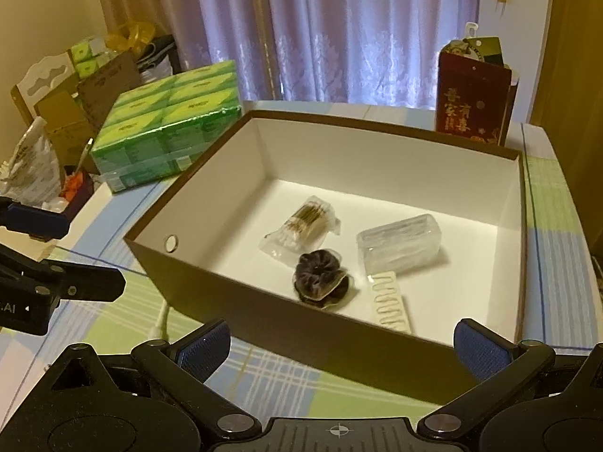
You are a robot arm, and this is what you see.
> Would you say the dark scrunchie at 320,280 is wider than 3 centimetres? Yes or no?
Yes.
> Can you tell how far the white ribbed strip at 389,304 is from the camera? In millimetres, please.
It's 310 millimetres away.
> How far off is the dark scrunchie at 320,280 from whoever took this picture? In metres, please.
It's about 0.339 metres away.
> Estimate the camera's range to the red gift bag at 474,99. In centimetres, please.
Close to 43.0 centimetres.
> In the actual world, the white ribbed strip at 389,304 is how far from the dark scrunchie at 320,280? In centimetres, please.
roughly 7.2 centimetres
